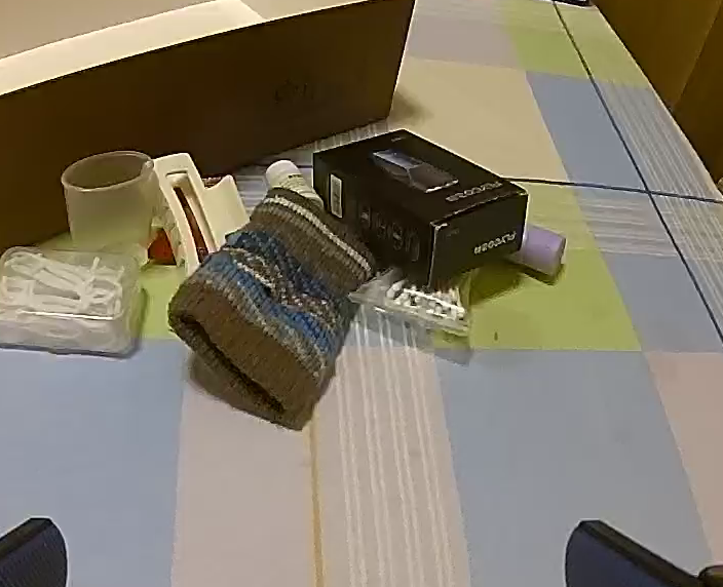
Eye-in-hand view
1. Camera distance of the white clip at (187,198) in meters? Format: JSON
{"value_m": 0.471}
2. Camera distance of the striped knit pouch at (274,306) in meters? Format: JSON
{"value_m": 0.422}
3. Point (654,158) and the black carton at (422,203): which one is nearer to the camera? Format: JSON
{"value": "black carton at (422,203)"}
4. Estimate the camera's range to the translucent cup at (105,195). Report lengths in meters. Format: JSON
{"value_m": 0.414}
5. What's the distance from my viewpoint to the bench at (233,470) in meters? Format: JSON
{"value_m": 0.381}
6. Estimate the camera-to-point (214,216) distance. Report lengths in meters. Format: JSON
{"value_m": 0.458}
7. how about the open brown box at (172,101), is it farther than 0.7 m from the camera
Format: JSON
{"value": false}
